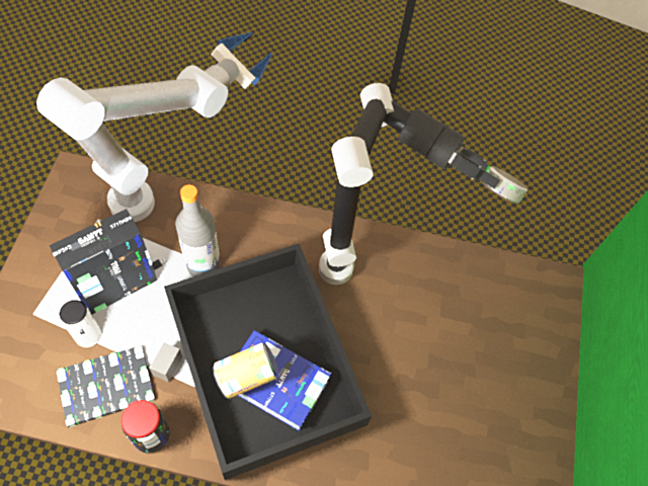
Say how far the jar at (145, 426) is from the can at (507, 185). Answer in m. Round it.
0.8 m

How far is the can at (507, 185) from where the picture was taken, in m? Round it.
1.3 m

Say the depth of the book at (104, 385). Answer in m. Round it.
1.4 m

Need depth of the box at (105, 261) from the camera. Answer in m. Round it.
1.4 m

